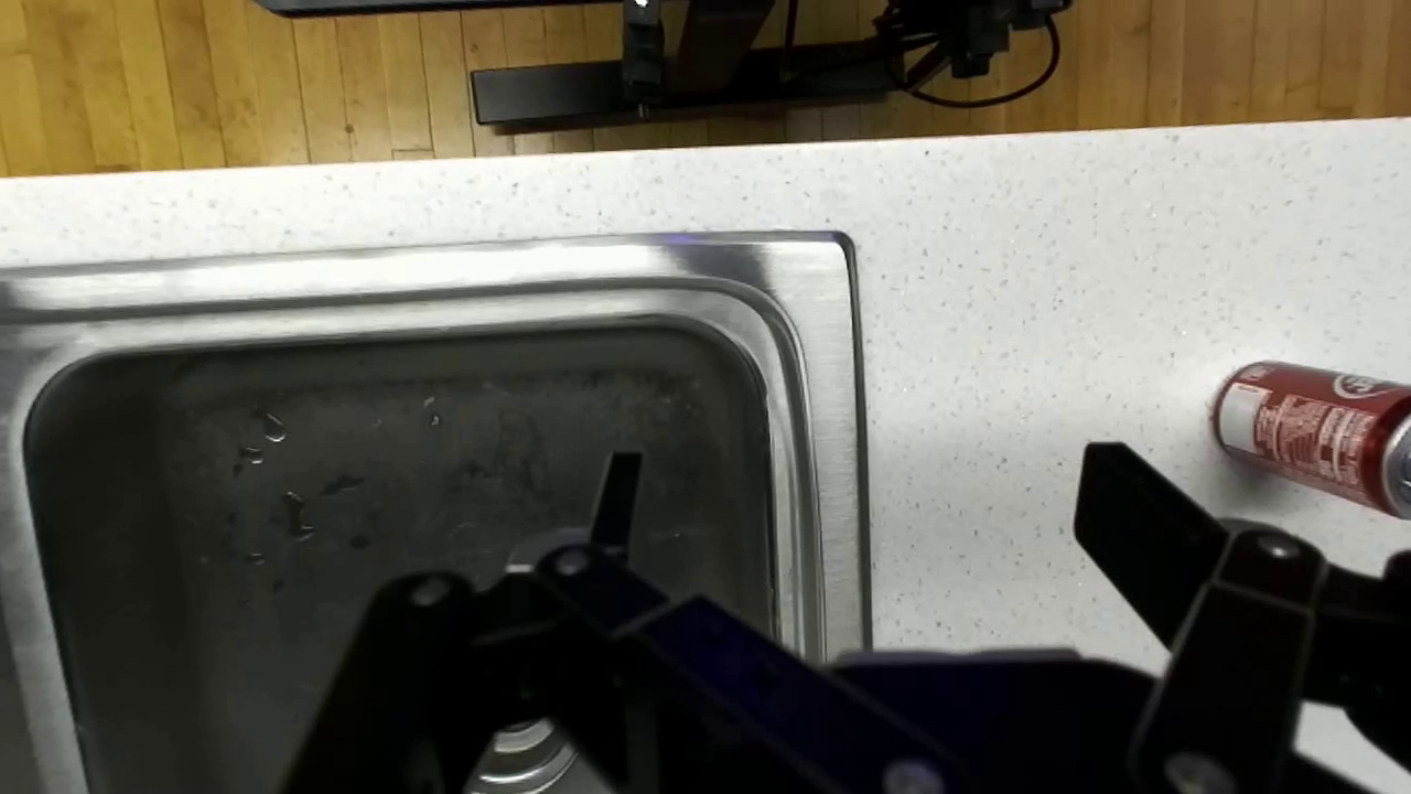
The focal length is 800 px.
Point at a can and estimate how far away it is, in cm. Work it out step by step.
Position in the image: (1313, 431)
Endpoints: (1308, 485), (1329, 371)
Apparent span = sqrt((1329 - 1308)**2 + (485 - 371)**2) = 116 px
Real span ~ 5.5 cm
Depth = focal length * real span / apparent span = 800 * 5.5 / 116 = 37.9 cm
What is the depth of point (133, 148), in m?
1.202
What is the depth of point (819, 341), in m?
0.401
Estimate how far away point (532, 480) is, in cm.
53.3
